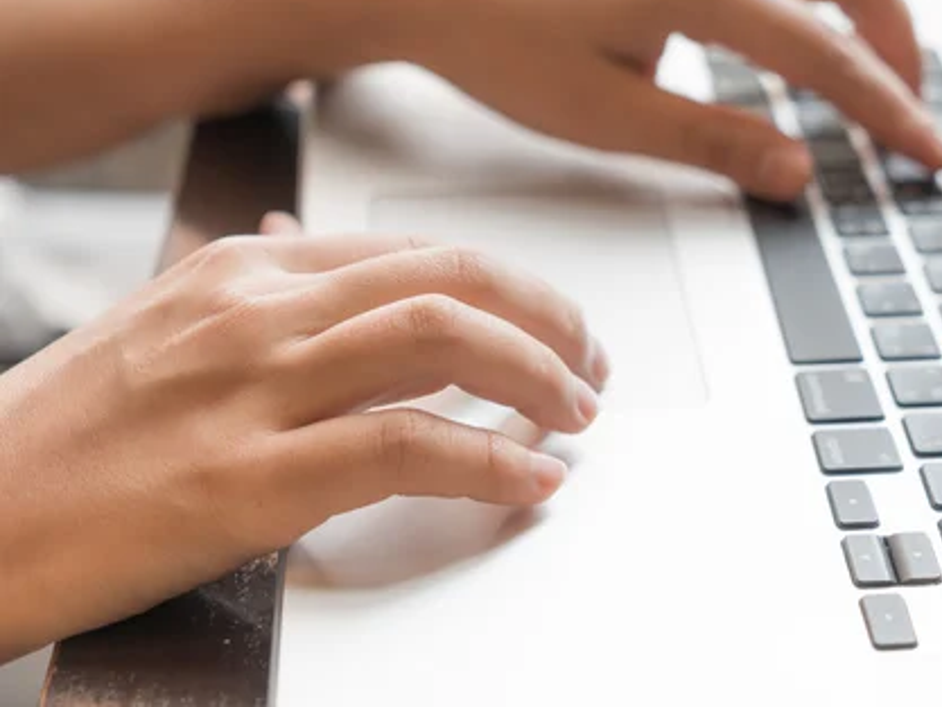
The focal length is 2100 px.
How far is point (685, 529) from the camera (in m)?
0.48
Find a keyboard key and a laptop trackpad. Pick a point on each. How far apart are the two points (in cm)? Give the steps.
Keyboard key: at (803, 285), depth ≈ 55.2 cm
Laptop trackpad: at (583, 269), depth ≈ 55.4 cm
Offset across the image ≈ 5.8 cm
Depth offset = 55.4 - 55.2 = 0.2 cm
Straight-line distance = √(offset across the image² + depth offset²) = √(5.8² + 0.2²) = 5.8 cm
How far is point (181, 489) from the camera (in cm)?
46.5
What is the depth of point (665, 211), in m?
0.58
